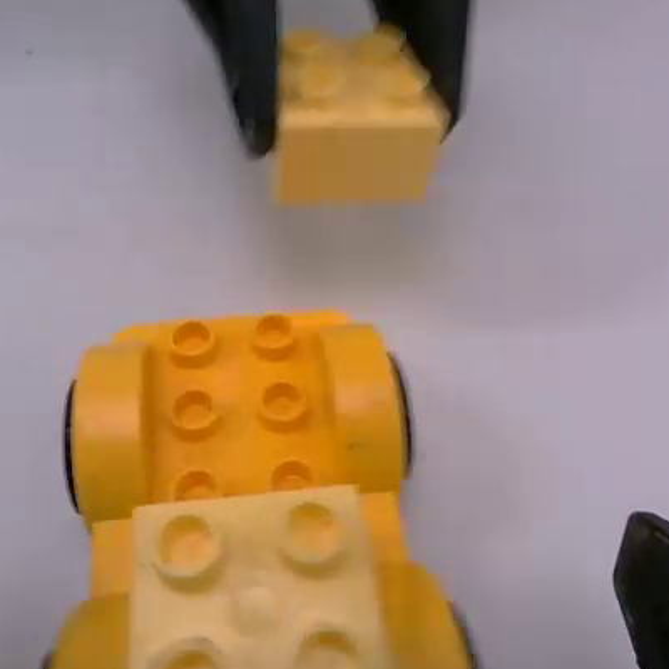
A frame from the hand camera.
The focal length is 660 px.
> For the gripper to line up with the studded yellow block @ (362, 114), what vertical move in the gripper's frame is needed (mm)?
52 mm up.
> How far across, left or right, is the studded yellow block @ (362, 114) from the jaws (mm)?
12 mm right.
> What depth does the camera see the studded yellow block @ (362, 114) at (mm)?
125 mm.
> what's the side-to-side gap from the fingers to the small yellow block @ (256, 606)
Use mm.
5 mm left.
